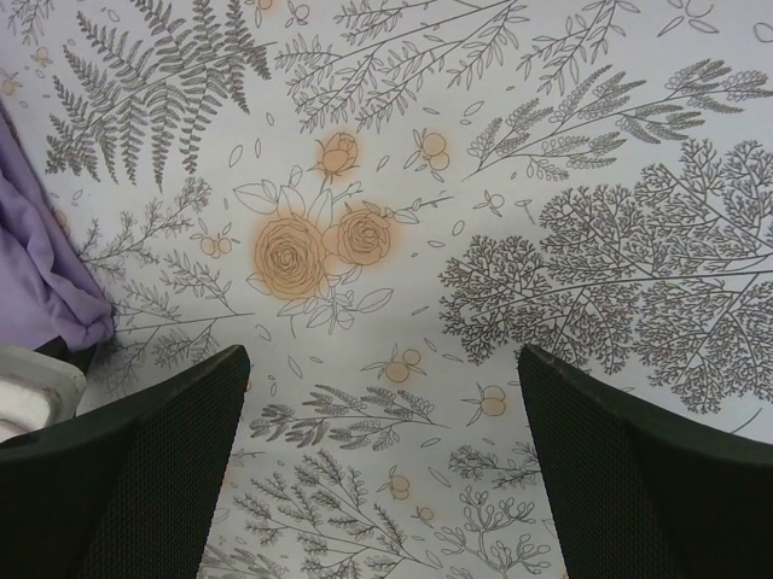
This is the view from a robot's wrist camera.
Ignoring sideways offset, the lavender cloth @ (x=52, y=298) is ahead of the fingertips along the gripper's axis by eight centimetres.
The lavender cloth @ (x=52, y=298) lies to the gripper's left.
